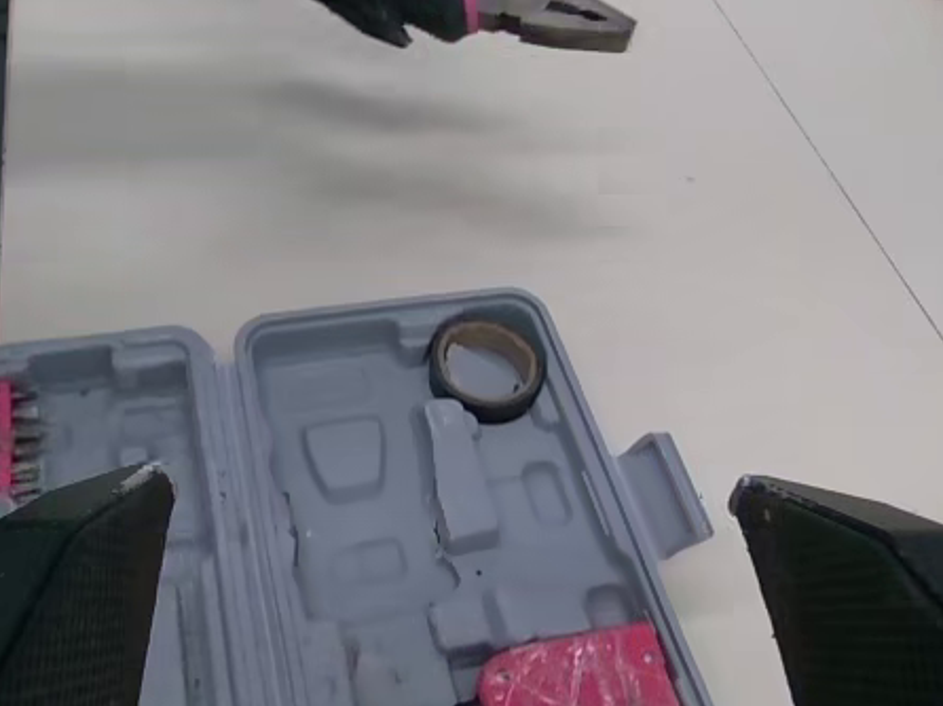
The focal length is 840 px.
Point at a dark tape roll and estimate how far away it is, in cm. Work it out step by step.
Pixel: (476, 335)
Opposite edges: (432, 338), (536, 398)
Apparent size = sqrt((536 - 432)**2 + (398 - 338)**2) = 120 px
Real size ~ 4.4 cm
Depth = focal length * real size / apparent size = 840 * 4.4 / 120 = 30.8 cm
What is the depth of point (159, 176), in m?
0.365
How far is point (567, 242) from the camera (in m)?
0.365
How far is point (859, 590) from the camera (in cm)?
7.6
